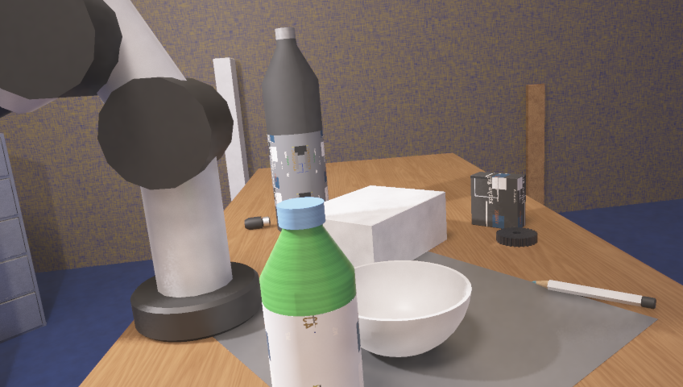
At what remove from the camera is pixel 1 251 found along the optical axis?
197.1 centimetres

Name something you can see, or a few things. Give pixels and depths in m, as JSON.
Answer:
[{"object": "bowl", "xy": [408, 300], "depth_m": 0.482}, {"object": "bottle", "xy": [294, 123], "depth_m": 0.748}, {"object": "gear", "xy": [517, 237], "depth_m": 0.653}, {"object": "pencil", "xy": [599, 293], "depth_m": 0.486}]

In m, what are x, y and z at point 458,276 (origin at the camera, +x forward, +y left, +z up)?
(0.448, -0.105, -0.074)

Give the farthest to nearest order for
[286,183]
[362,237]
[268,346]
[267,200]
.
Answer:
1. [267,200]
2. [286,183]
3. [362,237]
4. [268,346]

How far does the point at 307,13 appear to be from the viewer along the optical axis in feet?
8.907

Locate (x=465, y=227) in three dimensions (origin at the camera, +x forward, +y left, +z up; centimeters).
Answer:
(74.9, -18.4, -5.1)

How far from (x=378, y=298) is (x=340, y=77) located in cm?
244.1

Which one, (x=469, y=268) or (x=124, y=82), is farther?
(x=469, y=268)

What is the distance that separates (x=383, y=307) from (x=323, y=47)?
2461 mm

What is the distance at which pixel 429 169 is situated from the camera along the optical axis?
1225mm

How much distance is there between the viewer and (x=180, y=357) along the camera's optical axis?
44.5 cm

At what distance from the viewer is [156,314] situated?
465 millimetres

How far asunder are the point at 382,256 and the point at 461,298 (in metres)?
0.152

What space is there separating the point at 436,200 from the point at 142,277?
229.9cm

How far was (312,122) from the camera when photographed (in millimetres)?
760

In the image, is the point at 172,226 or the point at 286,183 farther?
the point at 286,183

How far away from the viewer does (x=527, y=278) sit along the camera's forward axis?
0.552 m

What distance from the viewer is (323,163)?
0.789 m
